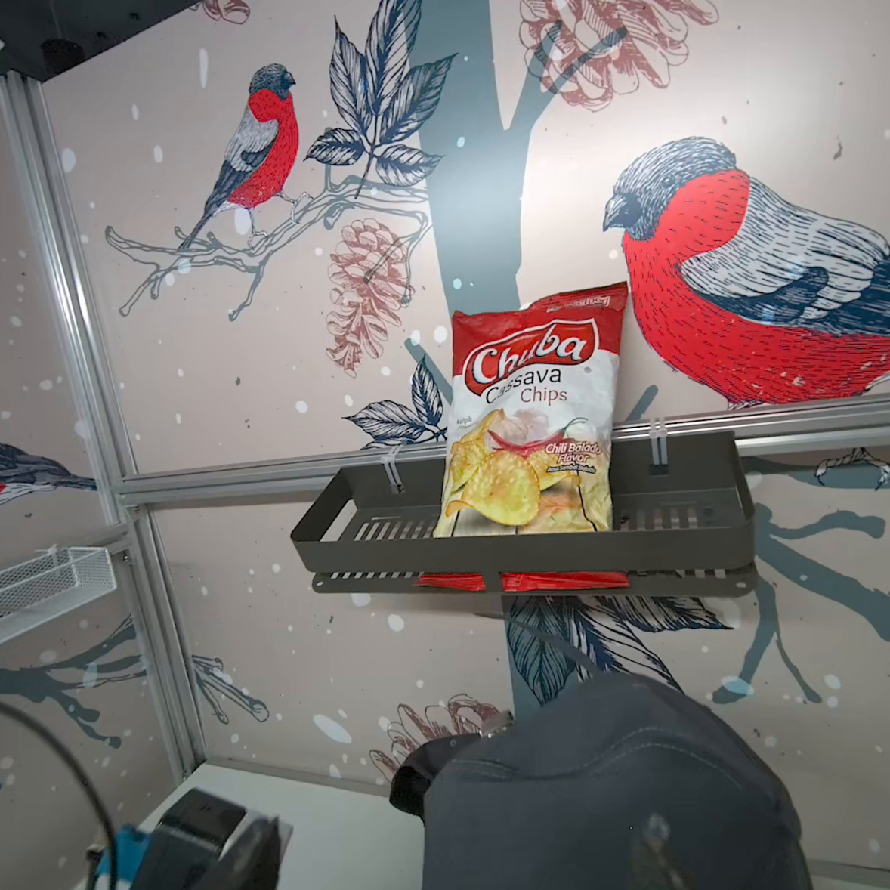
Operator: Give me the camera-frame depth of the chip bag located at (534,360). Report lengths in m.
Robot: I'd estimate 0.474 m.
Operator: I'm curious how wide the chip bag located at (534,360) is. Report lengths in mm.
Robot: Somewhere near 159 mm.
